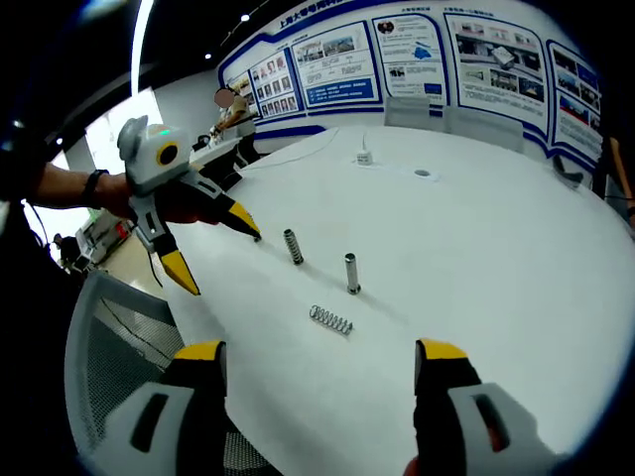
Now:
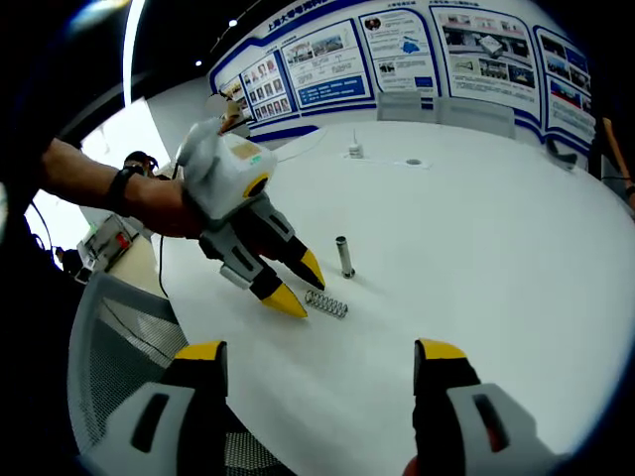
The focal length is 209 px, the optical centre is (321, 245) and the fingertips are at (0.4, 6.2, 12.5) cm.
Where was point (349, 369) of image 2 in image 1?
[352, 385]
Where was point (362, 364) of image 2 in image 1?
[365, 380]
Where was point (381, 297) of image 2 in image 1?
[386, 316]
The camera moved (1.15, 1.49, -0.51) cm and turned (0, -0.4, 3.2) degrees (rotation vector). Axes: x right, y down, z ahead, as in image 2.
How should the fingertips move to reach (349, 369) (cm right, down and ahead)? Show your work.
Match in image 1: (352, 385)
Lens distortion: too large to triangulate
Depth by eye: about 17.3 cm
Right of the camera: about 2.7 cm
Down from the camera: about 11.8 cm
From the fingertips = (right, down, depth) - fingertips = (2.7, 11.8, 17.3) - (0.4, 6.2, 12.5) = (2.3, 5.6, 4.8) cm
If I closed now, would that point be between the fingertips? no
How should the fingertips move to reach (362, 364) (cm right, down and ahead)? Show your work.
Match in image 1: (365, 380)
Lens distortion: too large to triangulate
Depth by eye: about 17.4 cm
Right of the camera: about 3.9 cm
Down from the camera: about 11.4 cm
From the fingertips = (right, down, depth) - fingertips = (3.9, 11.4, 17.4) - (0.4, 6.2, 12.5) = (3.5, 5.2, 4.9) cm
If I closed now, would that point be between the fingertips? no
